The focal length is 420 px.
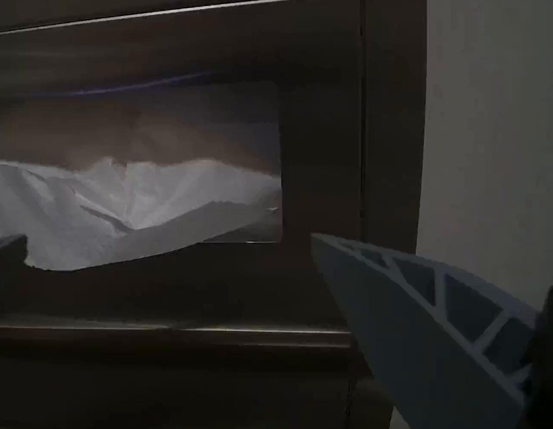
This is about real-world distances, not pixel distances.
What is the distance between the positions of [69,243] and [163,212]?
4.6 centimetres

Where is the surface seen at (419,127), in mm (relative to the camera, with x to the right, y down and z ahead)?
(61, -35, 184)

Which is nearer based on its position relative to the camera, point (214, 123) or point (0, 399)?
point (214, 123)

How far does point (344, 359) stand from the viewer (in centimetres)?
23.9

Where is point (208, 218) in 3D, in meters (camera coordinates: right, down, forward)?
(-0.030, 0.003, 0.195)

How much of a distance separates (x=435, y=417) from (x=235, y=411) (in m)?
0.21

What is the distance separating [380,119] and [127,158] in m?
0.12

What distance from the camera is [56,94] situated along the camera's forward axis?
0.553 ft

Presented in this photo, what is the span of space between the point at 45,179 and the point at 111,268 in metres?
0.06

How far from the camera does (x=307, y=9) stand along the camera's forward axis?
15.9 centimetres

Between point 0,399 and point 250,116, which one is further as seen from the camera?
point 0,399

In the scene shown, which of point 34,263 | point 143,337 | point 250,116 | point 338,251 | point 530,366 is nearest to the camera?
point 530,366

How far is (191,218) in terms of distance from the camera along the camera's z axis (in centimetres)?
19.1

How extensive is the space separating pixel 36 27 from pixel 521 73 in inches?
8.41

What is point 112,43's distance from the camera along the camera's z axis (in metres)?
0.16

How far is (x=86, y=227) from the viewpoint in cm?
18.3

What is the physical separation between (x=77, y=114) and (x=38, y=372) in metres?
0.18

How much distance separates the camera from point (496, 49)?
0.581 ft

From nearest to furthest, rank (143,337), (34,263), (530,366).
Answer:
(530,366), (34,263), (143,337)

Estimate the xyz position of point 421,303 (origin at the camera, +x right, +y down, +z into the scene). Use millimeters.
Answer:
(26, 16, 81)

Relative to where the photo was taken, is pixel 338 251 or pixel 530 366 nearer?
pixel 530 366

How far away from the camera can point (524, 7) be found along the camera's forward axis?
17.0cm

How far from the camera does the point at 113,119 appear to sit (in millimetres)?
204
